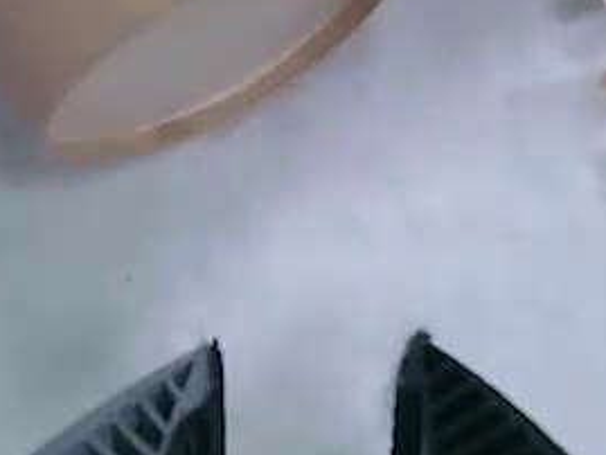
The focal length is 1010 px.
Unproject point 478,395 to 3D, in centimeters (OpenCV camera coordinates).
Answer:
(2.0, 1.9, 11.9)

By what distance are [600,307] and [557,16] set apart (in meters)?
0.042

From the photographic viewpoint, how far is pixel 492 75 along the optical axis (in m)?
0.149

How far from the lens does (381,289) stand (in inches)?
5.74

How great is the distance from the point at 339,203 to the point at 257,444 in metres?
0.036

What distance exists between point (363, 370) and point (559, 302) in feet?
0.094

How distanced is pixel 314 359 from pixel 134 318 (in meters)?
0.028

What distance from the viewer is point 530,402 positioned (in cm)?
14.0

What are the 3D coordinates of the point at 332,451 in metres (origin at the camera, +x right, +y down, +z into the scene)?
(0.004, 0.031, 0.143)

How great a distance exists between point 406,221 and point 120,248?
0.143 ft

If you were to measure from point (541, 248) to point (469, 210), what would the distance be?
0.037ft

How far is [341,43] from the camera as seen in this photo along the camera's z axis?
6.02 inches

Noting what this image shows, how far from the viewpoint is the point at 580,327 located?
0.140 meters

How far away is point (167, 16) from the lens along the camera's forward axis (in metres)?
0.112

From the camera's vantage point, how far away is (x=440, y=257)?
5.71 inches

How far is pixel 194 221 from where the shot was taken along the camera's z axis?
153mm

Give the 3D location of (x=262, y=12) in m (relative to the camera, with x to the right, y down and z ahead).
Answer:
(-0.005, -0.027, 0.126)

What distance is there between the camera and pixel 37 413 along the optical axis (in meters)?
0.152

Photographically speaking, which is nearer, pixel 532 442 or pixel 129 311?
pixel 532 442

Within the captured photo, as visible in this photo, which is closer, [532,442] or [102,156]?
[532,442]

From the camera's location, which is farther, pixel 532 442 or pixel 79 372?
pixel 79 372
